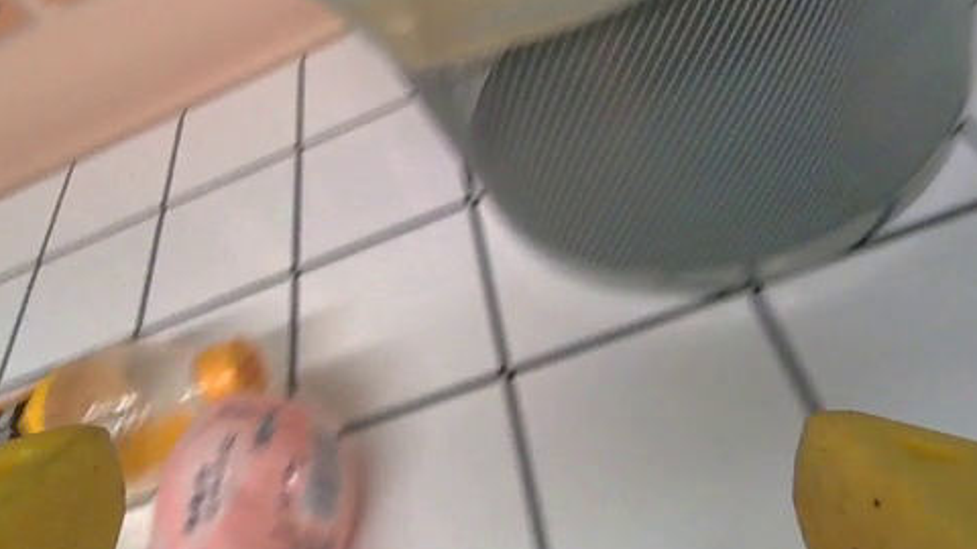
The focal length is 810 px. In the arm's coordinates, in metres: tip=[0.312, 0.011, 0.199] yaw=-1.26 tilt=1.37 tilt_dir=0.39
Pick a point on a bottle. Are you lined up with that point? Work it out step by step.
Bottle: at (257, 501)
Going straight down, the gripper lands: below the picture
Error right in the picture ≈ -0.120 m
Error up in the picture ≈ 0.083 m
Picture right, in the arm's axes = (cos(yaw), sin(yaw)) = (cos(-1.26), sin(-1.26)) = (0.306, -0.952)
Picture up, in the arm's axes = (-sin(yaw), cos(yaw)) = (0.952, 0.306)
Move = error right × picture right + error up × picture up = -0.120 × (0.306, -0.952) + 0.083 × (0.952, 0.306) = (0.042, 0.140) m
Target = tip + move = (0.312, 0.011) + (0.042, 0.140) = (0.354, 0.151) m
Length of the move = √(0.042² + 0.140²) = 0.146 m
Lined up (within 0.02 m)? 0.146 ≥ 0.02, so no
